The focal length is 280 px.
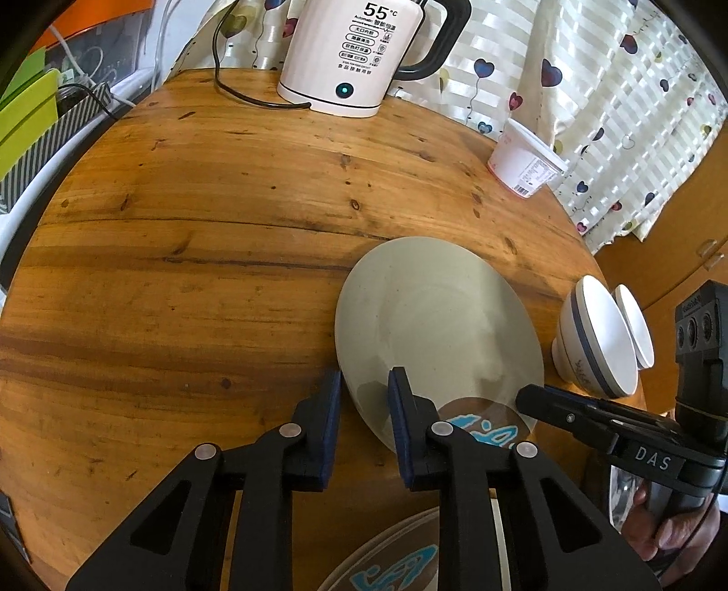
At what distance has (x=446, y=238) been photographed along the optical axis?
22.3 cm

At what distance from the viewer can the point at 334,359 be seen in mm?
141

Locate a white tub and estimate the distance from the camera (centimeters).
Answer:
(523,159), 30.2 centimeters

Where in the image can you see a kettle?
(351, 55)

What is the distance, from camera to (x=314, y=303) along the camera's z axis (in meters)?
0.152

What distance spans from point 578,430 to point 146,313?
0.781ft

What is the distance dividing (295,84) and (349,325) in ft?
0.999

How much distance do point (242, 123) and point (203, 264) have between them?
0.176 metres

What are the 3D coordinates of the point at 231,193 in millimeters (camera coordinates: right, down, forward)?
(-91, -77, 169)

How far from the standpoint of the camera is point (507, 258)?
0.813 feet

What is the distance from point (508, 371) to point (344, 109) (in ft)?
1.057

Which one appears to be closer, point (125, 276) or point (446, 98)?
point (125, 276)

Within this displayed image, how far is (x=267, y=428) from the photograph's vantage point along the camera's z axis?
0.113 metres

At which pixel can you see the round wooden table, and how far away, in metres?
[182,273], 0.132 metres

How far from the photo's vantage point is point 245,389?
11.8 centimetres

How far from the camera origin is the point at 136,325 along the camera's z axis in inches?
4.30

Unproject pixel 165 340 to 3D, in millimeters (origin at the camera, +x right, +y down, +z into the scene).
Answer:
(-97, 18, 113)

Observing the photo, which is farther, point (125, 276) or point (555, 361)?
point (555, 361)

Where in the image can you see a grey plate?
[432, 318]

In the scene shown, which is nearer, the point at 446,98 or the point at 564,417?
the point at 564,417

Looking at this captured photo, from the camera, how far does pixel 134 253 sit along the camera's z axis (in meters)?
0.124
